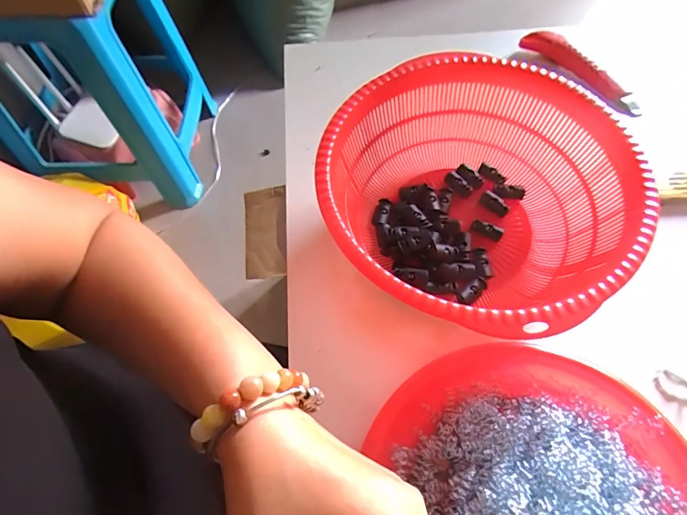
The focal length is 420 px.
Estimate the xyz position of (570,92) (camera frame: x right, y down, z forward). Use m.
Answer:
(0.184, -0.134, 0.345)

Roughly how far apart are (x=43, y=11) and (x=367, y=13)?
39.43 inches

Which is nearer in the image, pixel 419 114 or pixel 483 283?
pixel 483 283

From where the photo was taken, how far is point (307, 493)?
16.2 cm

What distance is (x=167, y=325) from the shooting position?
9.01 inches

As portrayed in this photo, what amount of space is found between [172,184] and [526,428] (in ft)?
2.867

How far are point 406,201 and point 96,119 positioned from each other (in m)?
0.802

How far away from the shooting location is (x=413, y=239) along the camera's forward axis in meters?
0.352

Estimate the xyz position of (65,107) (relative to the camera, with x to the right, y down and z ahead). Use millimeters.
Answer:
(-590, -318, 898)

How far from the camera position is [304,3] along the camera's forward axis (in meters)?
1.038

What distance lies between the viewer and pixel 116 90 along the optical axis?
692mm

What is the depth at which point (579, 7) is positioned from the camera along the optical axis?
1783 millimetres

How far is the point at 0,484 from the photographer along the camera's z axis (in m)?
0.147

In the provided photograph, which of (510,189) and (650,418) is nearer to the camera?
(650,418)

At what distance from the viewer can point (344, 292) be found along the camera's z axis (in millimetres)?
344

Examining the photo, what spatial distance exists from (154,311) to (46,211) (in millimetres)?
80

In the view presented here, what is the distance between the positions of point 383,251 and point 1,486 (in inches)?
10.67

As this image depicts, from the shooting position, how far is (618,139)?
320 millimetres

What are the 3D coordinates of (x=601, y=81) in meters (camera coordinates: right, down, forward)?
(0.279, -0.190, 0.459)

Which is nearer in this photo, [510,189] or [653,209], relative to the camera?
[653,209]

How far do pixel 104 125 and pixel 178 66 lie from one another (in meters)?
0.222

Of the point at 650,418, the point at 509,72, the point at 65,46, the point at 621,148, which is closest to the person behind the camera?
the point at 650,418

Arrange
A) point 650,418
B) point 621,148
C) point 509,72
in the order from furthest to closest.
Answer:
1. point 509,72
2. point 621,148
3. point 650,418
